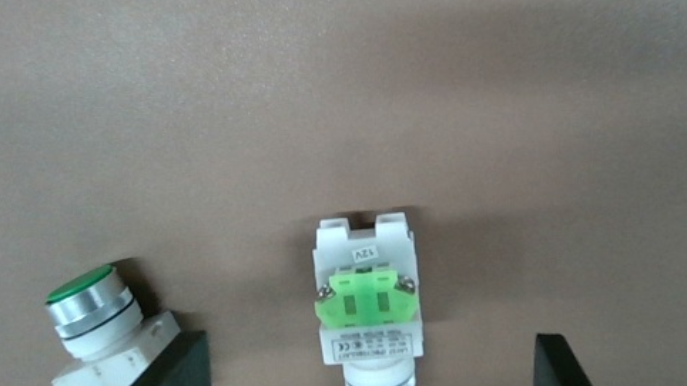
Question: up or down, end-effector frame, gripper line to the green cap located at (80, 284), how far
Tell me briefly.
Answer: Around 11 millimetres up, I think.

